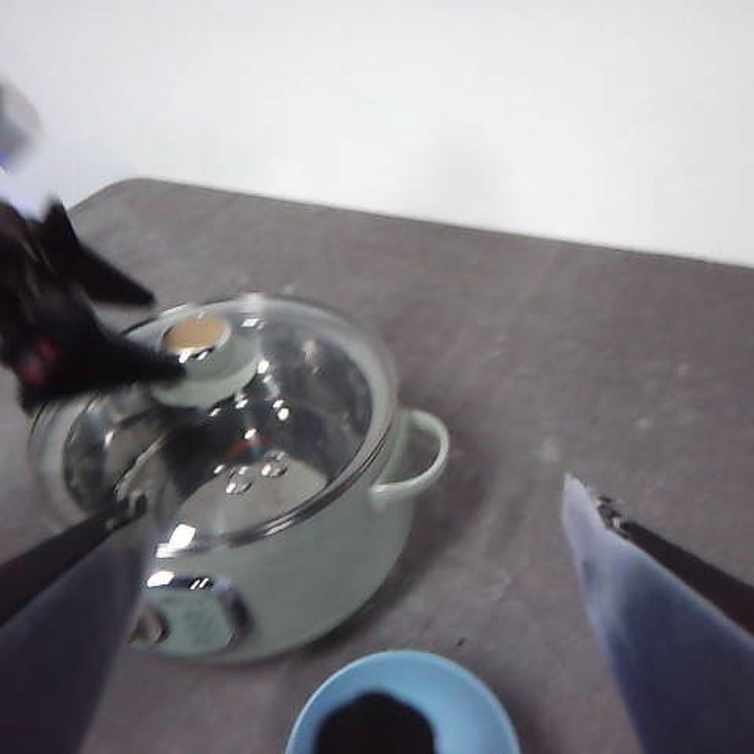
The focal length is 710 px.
> If we only count the gripper's forward direction, how far is the blue bowl at (322, 728) from the fingertips?
18.1 centimetres forward.
> Forward gap along the gripper's pointing direction between gripper tips and the steamer at (322, 567)?
22.8 centimetres ahead.
> Report the horizontal and vertical correction that brings the gripper in line with the steamer at (322, 567).
The move is 2.4 centimetres to the left and 18.1 centimetres down.
> what's the side-to-side gap from the fingers to the blue bowl at (322, 728)
From here, 2.2 centimetres to the left.
